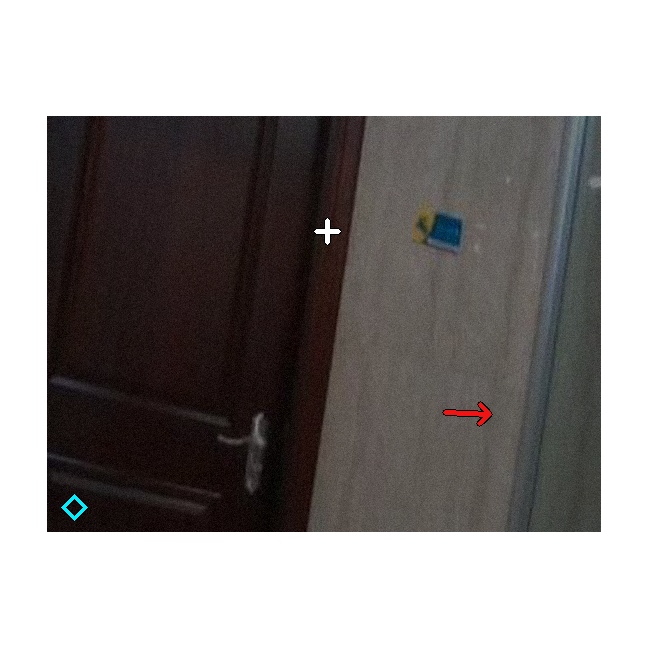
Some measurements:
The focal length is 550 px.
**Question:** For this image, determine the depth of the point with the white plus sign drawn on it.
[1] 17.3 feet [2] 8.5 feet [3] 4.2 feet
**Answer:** 3

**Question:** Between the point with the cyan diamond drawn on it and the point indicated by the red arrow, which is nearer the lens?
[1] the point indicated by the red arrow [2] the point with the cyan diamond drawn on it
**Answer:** 2

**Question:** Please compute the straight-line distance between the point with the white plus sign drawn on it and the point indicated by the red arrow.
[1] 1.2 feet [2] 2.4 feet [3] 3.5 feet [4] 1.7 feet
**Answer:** 4

